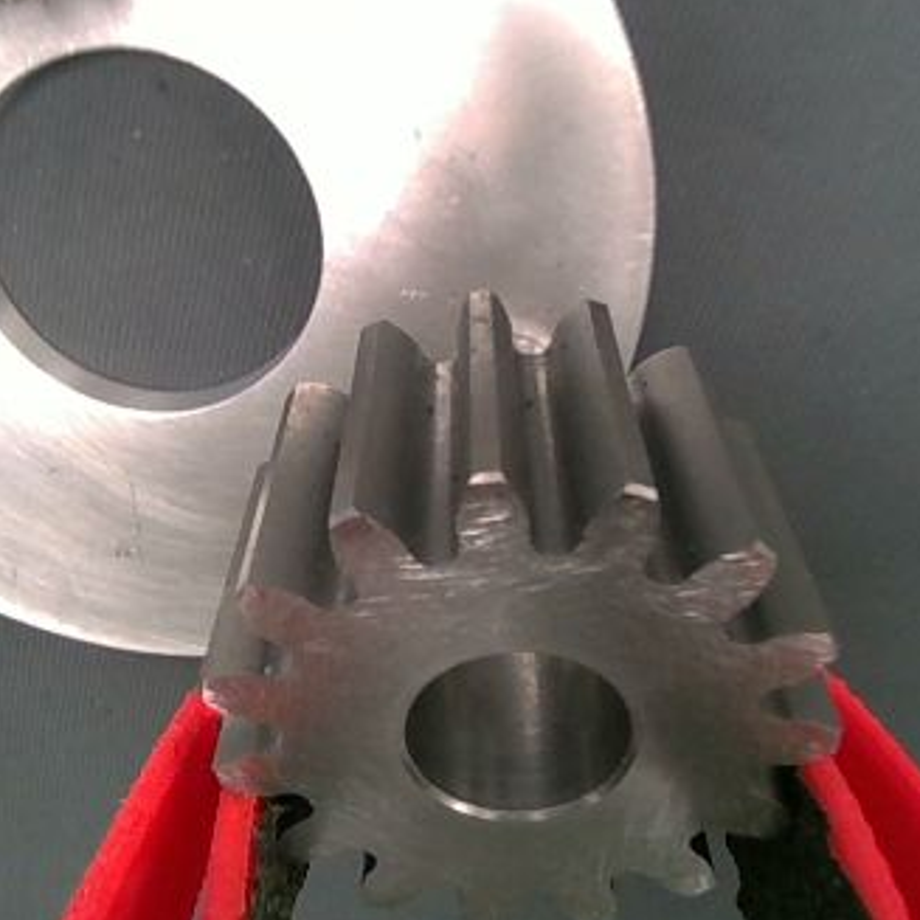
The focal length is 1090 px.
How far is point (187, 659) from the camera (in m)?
0.180
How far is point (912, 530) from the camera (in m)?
0.158
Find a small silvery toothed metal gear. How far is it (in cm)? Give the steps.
Position in the image: (516, 645)
Edges: (242, 537), (821, 690)
Size in the image = √((821 − 242)² + (690 − 537)²) = 599 px
True size ≈ 4.0 cm
Depth = focal length × true size / size in the image = 1090 × 4.0 / 599 = 7.3 cm
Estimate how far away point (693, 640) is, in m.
0.067
